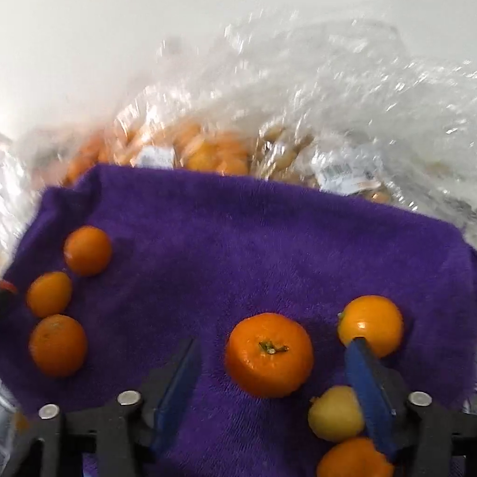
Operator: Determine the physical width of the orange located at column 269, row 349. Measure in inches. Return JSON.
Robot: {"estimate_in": 1.6}
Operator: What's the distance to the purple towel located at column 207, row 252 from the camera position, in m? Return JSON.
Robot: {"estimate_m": 0.202}
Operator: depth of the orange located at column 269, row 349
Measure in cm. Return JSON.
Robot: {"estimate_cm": 12.1}
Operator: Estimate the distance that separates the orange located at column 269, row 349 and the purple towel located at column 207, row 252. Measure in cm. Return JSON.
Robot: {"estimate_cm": 10.4}
